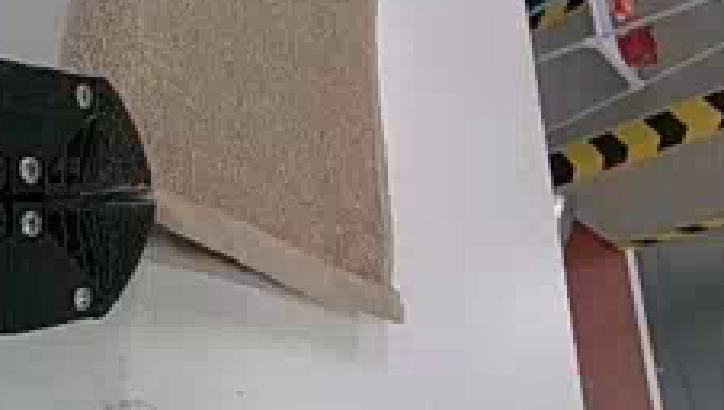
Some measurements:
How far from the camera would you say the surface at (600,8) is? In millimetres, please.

2051 millimetres

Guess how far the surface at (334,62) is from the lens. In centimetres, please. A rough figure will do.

35 centimetres

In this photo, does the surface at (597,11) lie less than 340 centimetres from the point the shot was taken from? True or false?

true

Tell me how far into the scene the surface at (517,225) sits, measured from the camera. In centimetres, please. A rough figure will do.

46 centimetres

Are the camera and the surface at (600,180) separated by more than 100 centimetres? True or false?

true

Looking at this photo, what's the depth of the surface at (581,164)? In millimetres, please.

2315 millimetres

